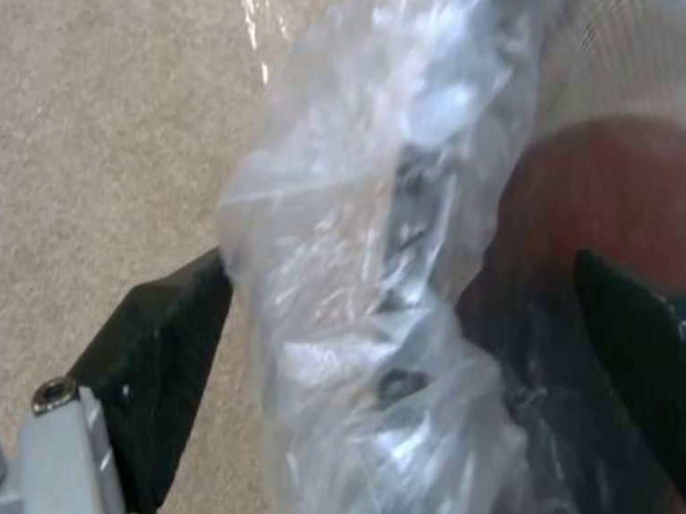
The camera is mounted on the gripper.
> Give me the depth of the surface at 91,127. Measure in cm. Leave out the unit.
36.7
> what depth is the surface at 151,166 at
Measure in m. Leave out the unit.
0.361
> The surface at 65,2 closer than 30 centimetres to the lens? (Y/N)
N
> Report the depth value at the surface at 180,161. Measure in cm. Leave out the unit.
36.2
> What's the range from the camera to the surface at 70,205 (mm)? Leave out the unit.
354
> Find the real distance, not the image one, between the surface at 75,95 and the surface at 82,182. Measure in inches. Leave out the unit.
2.3
